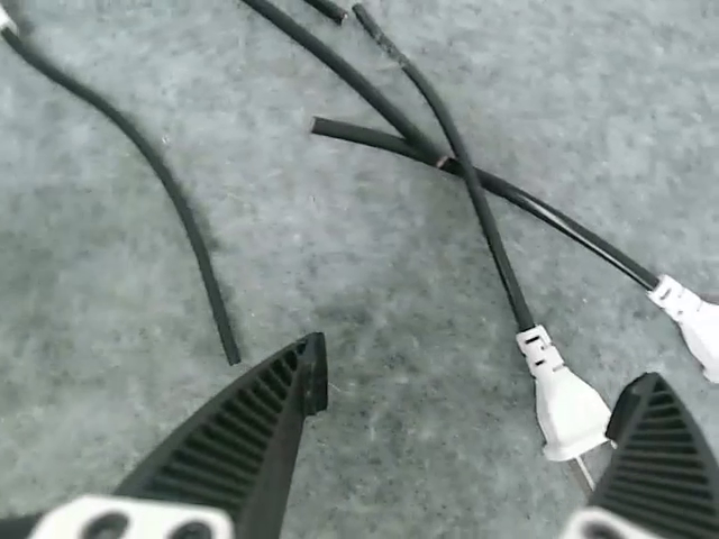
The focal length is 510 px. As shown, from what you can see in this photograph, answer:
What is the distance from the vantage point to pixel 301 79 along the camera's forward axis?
0.173 meters

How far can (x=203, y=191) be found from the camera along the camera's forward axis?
15.9cm

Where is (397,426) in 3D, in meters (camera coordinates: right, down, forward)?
(0.008, 0.047, 0.153)

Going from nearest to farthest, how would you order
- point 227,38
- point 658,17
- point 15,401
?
point 15,401 → point 227,38 → point 658,17

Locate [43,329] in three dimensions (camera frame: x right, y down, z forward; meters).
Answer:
(-0.092, 0.017, 0.143)

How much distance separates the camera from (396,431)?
15.2 centimetres

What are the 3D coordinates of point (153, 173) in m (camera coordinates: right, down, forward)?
(-0.067, -0.030, 0.157)

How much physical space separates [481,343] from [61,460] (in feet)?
0.410

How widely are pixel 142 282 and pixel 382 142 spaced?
88mm

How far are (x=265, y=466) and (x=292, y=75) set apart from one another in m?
0.131

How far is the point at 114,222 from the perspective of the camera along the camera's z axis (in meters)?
0.152

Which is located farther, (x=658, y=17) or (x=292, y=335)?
(x=658, y=17)

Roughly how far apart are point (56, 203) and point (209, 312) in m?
0.055

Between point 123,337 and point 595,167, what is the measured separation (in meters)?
0.168

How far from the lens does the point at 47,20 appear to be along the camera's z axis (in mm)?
163

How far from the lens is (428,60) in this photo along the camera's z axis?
0.601ft

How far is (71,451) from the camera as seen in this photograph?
13.7 centimetres

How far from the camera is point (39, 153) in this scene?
0.502 feet

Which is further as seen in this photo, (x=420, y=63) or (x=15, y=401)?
(x=420, y=63)

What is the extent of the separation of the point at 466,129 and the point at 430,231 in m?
0.041

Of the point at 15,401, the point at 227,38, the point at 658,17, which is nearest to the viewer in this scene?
the point at 15,401

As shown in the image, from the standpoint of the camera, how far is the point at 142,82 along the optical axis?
0.537 feet
